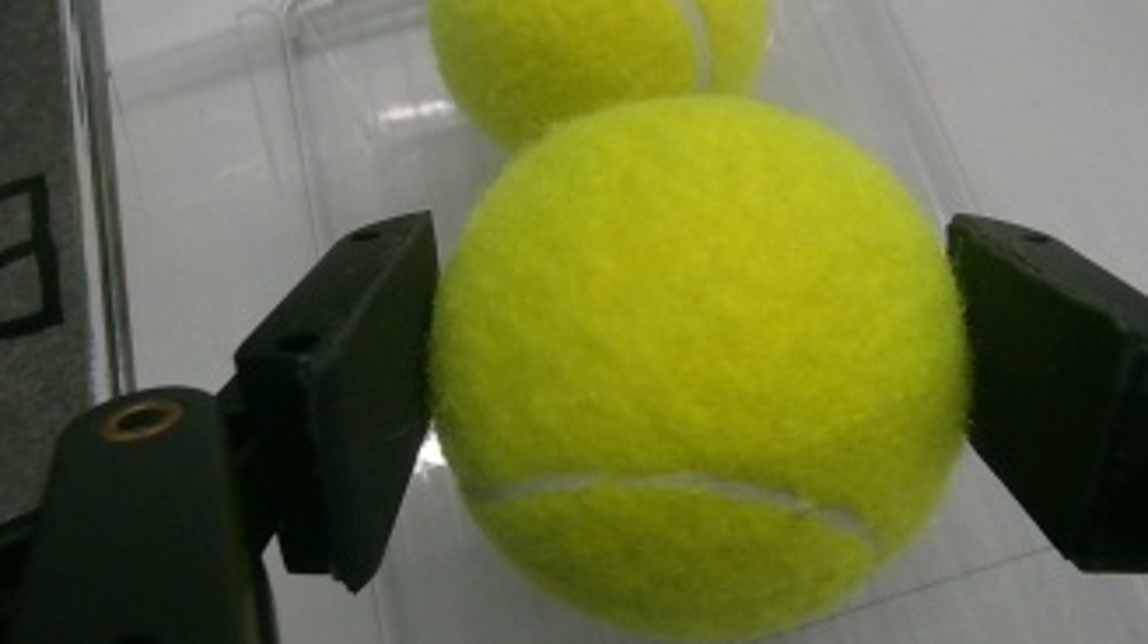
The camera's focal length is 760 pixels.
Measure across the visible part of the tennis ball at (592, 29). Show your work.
Physical span ≈ 5.6 cm
Endpoints: (432, 29), (764, 29)
Span in the image = 764 − 432 = 332 px
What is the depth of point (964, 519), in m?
0.158
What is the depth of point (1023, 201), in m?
0.180
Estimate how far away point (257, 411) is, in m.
0.073
